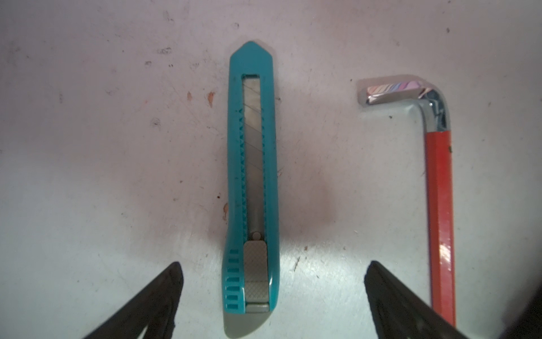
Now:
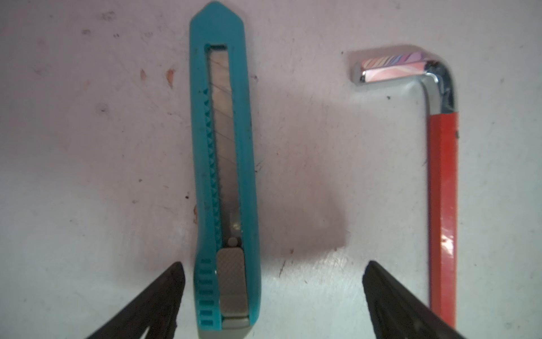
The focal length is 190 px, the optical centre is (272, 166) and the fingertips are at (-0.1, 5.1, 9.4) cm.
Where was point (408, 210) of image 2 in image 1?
[409, 215]
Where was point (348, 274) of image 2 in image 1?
[356, 272]
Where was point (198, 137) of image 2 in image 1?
[232, 147]
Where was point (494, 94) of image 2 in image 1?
[483, 116]
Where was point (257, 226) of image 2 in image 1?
[278, 223]
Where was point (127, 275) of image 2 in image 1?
[164, 263]
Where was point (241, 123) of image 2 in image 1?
[268, 136]
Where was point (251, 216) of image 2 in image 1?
[273, 214]
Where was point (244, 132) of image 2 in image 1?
[270, 144]
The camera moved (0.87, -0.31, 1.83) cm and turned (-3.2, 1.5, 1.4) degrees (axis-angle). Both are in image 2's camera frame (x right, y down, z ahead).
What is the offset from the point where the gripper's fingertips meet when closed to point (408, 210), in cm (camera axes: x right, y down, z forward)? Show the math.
Match in image 1: (409, 215)
Lens distortion: small, but non-square pixels can throw off triangulation
Depth by eye ≈ 11.1 cm
Right of the camera ≈ 7.9 cm
Down from the camera ≈ 2.4 cm
From the fingertips = (right, down, depth) − fingertips = (7.9, 2.4, 11.1) − (-0.1, 5.1, 9.4) = (8.0, -2.7, 1.7) cm
If I closed now, would that point be between the fingertips? no
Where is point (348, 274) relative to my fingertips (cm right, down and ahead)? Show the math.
Match in image 1: (356, 272)
Lens distortion: small, but non-square pixels can throw off triangulation
Depth by eye ≈ 11.4 cm
Right of the camera ≈ 4.6 cm
Down from the camera ≈ 6.1 cm
From the fingertips = (right, down, depth) − fingertips = (4.6, 6.1, 11.4) − (-0.1, 5.1, 9.4) = (4.7, 1.0, 2.0) cm
If I closed now, would that point be between the fingertips? maybe
